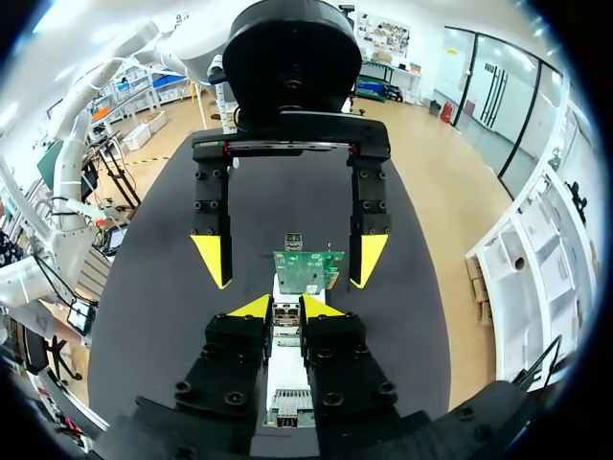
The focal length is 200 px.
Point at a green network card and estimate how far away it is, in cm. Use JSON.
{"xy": [308, 269], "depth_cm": 21.0}
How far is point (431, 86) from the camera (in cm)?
299.0
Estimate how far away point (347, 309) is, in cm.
28.5
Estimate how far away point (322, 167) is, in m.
0.49
